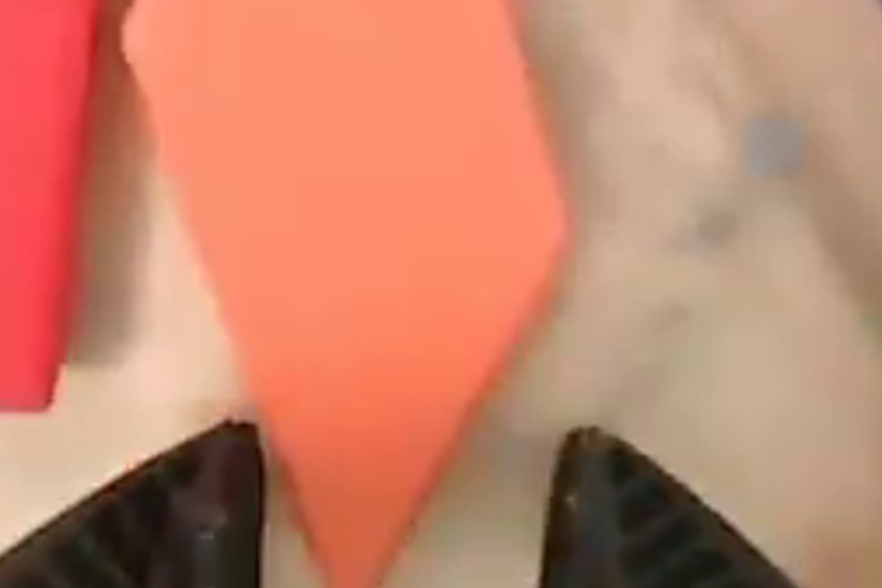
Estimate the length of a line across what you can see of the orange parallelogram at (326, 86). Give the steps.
Real size: about 2.7 cm
Endpoints: (155, 138), (517, 30)
Size in the image = sqrt((517 - 155)^2 + (138 - 30)^2) = 378 px
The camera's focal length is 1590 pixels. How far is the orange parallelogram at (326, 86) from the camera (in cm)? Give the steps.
Distance = focal length * real size / size in the image = 1590 * 2.7 / 378 = 11.4 cm
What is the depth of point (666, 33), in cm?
11.8
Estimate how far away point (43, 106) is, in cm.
10.9
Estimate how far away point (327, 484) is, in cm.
11.9
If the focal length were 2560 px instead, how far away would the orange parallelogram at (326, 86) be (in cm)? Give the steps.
Distance = focal length * real size / size in the image = 2560 * 2.7 / 378 = 18.3 cm
